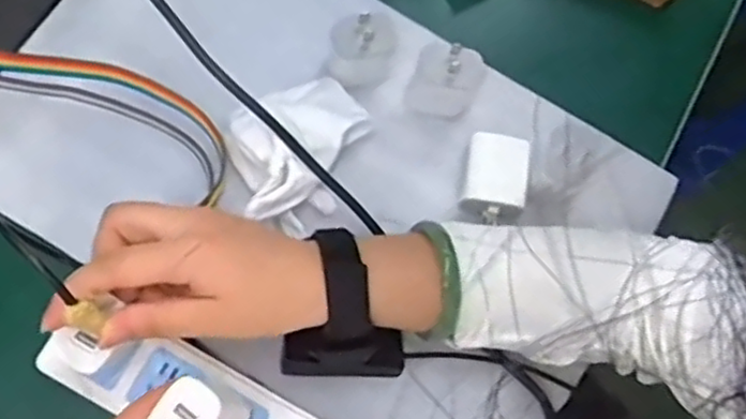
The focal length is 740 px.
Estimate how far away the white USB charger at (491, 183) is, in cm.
48.5
